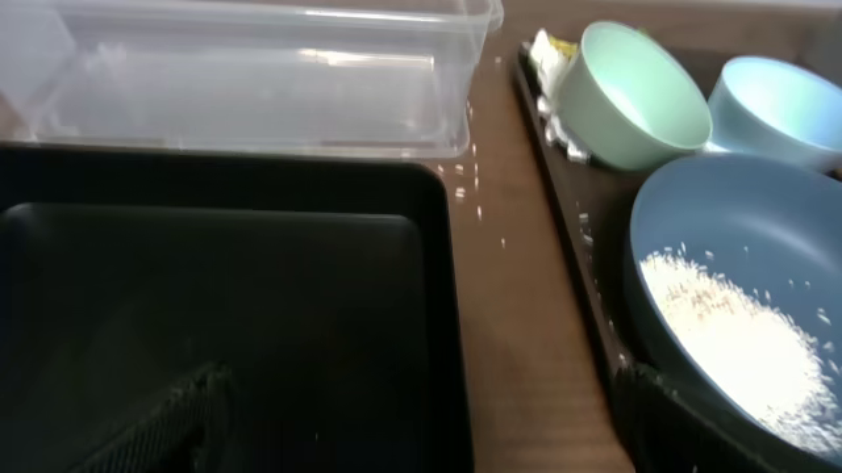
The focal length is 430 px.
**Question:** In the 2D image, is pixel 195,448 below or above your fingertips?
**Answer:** Pixel 195,448 appears below the fingertips in the 2D image.

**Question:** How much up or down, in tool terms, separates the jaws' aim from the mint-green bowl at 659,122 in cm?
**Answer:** 0.4 cm up relative to the gripper axis.

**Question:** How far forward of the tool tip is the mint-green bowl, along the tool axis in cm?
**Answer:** Approx. 28.2 cm.

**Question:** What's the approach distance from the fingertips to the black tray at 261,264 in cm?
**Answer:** 14.0 cm or so.

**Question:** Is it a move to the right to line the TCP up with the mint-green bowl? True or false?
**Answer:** true

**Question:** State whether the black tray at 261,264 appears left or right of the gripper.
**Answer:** Confirmed: left.

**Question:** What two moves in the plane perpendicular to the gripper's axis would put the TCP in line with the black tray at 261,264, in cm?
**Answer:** Move the gripper 9.2 cm left and 4.8 cm down.

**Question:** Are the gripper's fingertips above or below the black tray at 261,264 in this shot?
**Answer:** The gripper's fingertips appear below the black tray at 261,264 in the shot.

